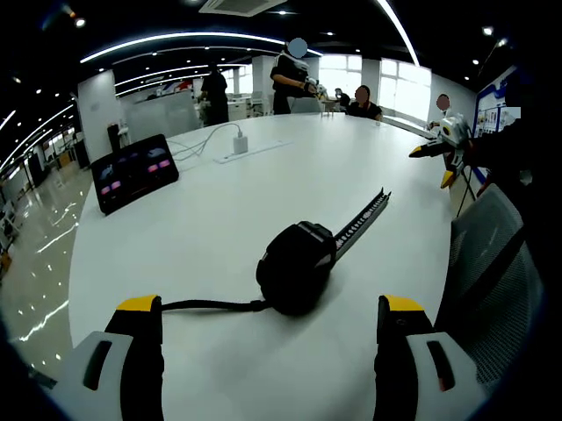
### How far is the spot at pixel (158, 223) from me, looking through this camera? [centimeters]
Estimated at 29.8 cm.

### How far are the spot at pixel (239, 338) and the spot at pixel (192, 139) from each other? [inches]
Roughly 33.8 in in a straight line.

